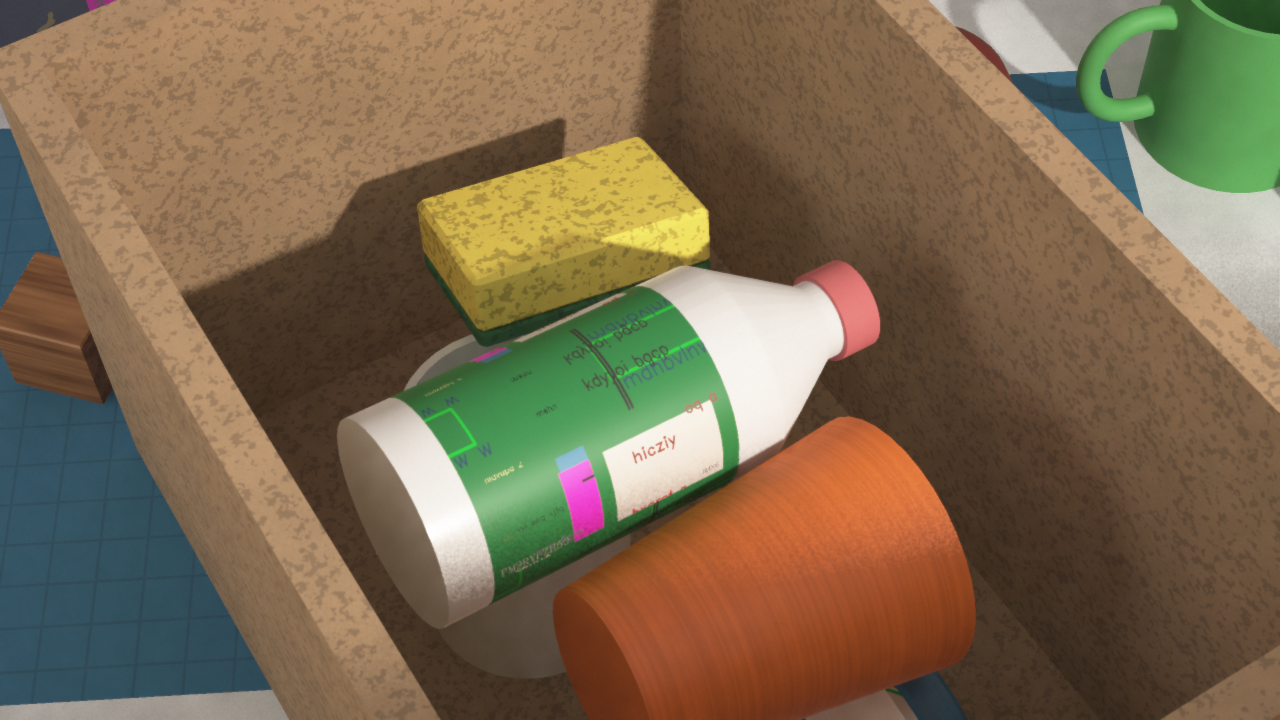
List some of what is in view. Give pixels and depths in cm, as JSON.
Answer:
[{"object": "bottle", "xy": [591, 428], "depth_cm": 58.8}, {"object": "sponge", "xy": [560, 237], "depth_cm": 68.8}]

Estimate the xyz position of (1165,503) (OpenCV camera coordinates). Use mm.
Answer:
(159, 43, 618)

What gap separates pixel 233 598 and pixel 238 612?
0.010 metres

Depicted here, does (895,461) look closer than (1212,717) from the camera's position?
No

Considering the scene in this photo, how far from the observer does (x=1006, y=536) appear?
2.390 feet

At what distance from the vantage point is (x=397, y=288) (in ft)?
2.632

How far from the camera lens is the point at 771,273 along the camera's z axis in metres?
0.813

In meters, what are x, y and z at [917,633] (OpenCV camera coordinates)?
(0.081, 0.080, 0.594)

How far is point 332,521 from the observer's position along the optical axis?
78.3cm

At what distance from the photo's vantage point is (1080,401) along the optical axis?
0.636 metres

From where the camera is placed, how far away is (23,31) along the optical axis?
2.998ft

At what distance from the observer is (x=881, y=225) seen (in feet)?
2.313

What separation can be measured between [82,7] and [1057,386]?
1.679 feet

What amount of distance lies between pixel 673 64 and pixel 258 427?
12.04 inches

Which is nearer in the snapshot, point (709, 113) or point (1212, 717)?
point (1212, 717)

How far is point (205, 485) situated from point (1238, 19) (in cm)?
52.3

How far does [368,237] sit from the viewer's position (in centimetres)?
77.0

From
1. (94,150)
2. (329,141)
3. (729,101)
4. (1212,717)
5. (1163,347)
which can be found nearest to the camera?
(1212,717)
